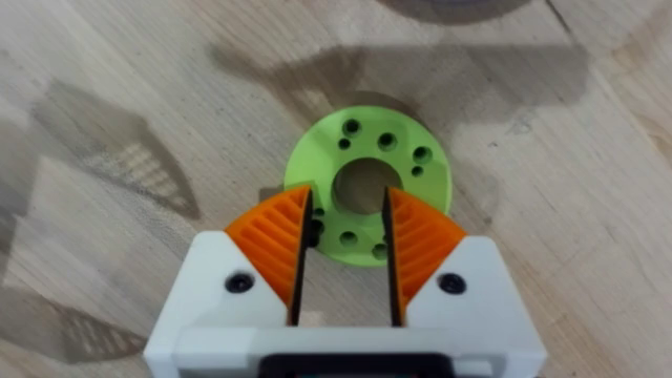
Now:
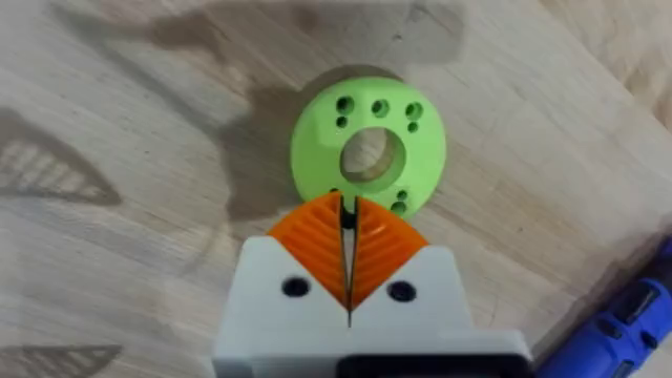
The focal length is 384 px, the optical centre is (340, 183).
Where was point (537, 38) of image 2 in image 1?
[645, 183]
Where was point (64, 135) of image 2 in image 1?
[174, 149]
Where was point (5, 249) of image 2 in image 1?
[97, 226]
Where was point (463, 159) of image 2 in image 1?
[529, 279]
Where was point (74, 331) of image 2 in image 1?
[121, 313]
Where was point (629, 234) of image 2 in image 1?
out of view
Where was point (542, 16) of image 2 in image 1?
[657, 162]
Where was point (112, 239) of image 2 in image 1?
[180, 247]
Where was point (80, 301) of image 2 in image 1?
[135, 290]
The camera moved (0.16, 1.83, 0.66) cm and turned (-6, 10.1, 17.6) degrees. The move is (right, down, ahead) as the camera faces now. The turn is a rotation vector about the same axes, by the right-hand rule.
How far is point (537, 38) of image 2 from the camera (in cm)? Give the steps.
Same point in image 1: (645, 183)
Lens distortion: small
With the camera's turn undone = (645, 183) rotated by (6, -10.1, -17.6) degrees = (534, 71)
Disparity in y = 71 − 38 = 33 px
Pixels from centre = 71 − 183 = -112 px
Depth = (focal length × move down − pixels from centre × move ahead) ÷ disparity = (384 × 1.83 − (-112) × 0.66) ÷ 33 = (702.72 − (-73.92)) ÷ 33 = 776.64 ÷ 33 = 23.5 cm
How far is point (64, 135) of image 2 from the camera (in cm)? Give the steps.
Same point in image 1: (174, 149)
Lens distortion: small
With the camera's turn undone = (174, 149) rotated by (6, -10.1, -17.6) degrees = (76, 172)
Disparity in y = 172 − 135 = 37 px
Pixels from centre = 172 − 183 = -11 px
Depth = (focal length × move down − pixels from centre × move ahead) ÷ disparity = (384 × 1.83 − (-11) × 0.66) ÷ 37 = (702.72 − (-7.26)) ÷ 37 = 709.98 ÷ 37 = 19.2 cm
